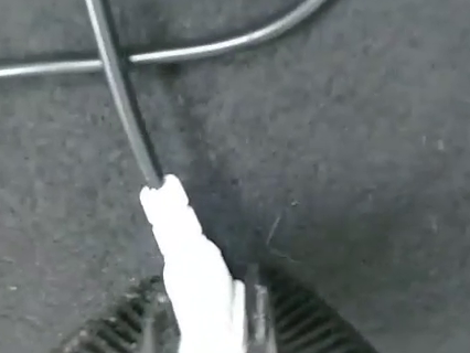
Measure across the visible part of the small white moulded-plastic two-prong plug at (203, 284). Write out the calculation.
True size: about 1.5 cm
Edge pixels: (167, 294), (232, 278)
Size in pixels = sqrt((232 - 167)^2 + (294 - 278)^2) = 67 px
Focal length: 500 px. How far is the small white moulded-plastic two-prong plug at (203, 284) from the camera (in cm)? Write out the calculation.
Distance from the camera = focal length * true size / size in pixels = 500 * 1.5 / 67 = 11.2 cm
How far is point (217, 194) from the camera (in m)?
0.111
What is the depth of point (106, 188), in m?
0.111
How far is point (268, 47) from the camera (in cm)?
9.5
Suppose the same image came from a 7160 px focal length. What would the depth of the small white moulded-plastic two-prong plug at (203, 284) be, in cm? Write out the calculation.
Distance from the camera = focal length * true size / size in pixels = 7160 * 1.5 / 67 = 160.3 cm
